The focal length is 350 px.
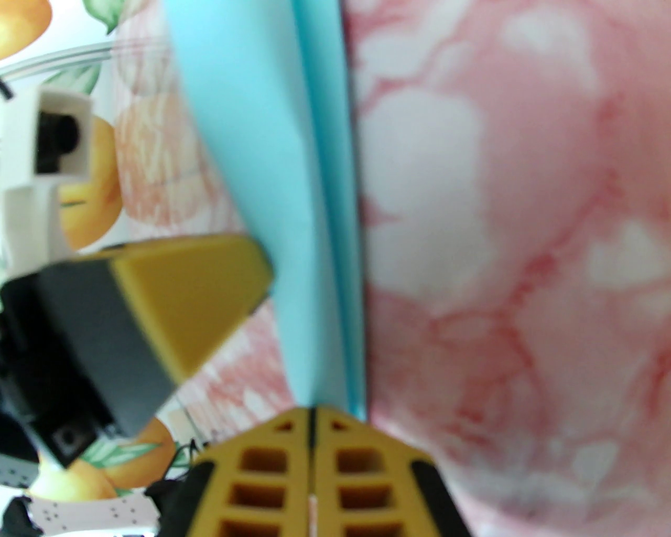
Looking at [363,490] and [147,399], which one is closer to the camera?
[363,490]

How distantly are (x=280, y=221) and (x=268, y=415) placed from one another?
0.13m

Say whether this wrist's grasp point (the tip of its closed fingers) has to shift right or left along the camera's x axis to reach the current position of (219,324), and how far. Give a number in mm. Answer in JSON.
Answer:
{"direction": "left", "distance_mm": 27}

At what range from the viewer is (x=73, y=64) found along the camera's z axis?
46.8 cm

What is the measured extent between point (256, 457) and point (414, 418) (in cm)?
4.2

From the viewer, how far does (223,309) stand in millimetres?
87

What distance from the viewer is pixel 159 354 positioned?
0.255ft

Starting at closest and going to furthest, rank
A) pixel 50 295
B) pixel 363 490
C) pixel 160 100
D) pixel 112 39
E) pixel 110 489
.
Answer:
pixel 363 490, pixel 50 295, pixel 160 100, pixel 112 39, pixel 110 489

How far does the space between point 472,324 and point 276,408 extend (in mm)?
131

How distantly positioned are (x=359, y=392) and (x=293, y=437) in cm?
2.9

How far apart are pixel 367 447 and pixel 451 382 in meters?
0.02

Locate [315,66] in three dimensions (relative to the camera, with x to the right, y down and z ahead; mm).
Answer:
(0, -44, 72)

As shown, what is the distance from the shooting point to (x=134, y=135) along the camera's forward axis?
319mm

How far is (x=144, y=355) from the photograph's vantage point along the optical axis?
7.8 cm

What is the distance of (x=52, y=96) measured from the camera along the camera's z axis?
0.308 feet

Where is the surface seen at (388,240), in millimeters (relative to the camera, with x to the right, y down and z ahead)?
(16, -4, 77)

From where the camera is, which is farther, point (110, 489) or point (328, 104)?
point (110, 489)

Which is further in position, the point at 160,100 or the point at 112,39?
the point at 112,39

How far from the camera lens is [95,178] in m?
0.56

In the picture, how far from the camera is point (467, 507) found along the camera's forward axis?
0.07 meters

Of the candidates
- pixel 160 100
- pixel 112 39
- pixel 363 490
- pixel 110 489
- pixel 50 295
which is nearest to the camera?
pixel 363 490

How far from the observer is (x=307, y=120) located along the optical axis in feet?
0.25

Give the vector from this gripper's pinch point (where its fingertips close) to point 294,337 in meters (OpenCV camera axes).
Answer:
(-0.008, -0.027, 0.004)

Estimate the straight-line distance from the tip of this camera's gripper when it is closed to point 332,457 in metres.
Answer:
0.03

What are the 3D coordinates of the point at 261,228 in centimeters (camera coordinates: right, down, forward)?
(-1.5, -0.8, 9.7)

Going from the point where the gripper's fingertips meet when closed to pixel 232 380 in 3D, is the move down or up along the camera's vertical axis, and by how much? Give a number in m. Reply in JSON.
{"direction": "down", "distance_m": 0.033}

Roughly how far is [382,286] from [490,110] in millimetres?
47
